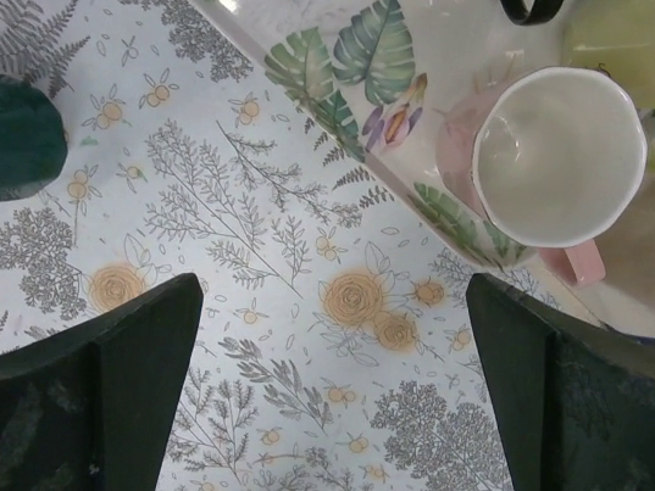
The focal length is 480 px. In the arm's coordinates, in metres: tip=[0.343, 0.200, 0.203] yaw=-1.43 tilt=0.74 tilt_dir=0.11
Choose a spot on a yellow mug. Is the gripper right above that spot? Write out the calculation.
Yellow mug: at (647, 27)
Going straight down, the gripper lands at: (325, 216)
Error right in the picture ≈ 0.151 m
Error up in the picture ≈ 0.100 m
Picture right, in the arm's axes = (cos(yaw), sin(yaw)) = (cos(-1.43), sin(-1.43)) = (0.140, -0.990)
Picture up, in the arm's axes = (-sin(yaw), cos(yaw)) = (0.990, 0.140)
Move = error right · picture right + error up · picture up = 0.151 · (0.140, -0.990) + 0.100 · (0.990, 0.140) = (0.120, -0.135) m
Target = tip + move = (0.343, 0.200) + (0.120, -0.135) = (0.463, 0.065) m
Length of the move = √(0.120² + (-0.135)²) = 0.181 m
Lined up (within 0.02 m)? 0.181 ≥ 0.02, so no
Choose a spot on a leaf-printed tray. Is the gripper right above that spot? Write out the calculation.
Leaf-printed tray: at (376, 35)
Going straight down, the gripper lands at: (325, 216)
Error right in the picture ≈ 0.034 m
Error up in the picture ≈ 0.120 m
Picture right, in the arm's axes = (cos(yaw), sin(yaw)) = (cos(-1.43), sin(-1.43)) = (0.140, -0.990)
Picture up, in the arm's axes = (-sin(yaw), cos(yaw)) = (0.990, 0.140)
Move = error right · picture right + error up · picture up = 0.034 · (0.140, -0.990) + 0.120 · (0.990, 0.140) = (0.124, -0.017) m
Target = tip + move = (0.343, 0.200) + (0.124, -0.017) = (0.467, 0.183) m
Length of the move = √(0.124² + (-0.017)²) = 0.125 m
Lined up (within 0.02 m)? 0.125 ≥ 0.02, so no
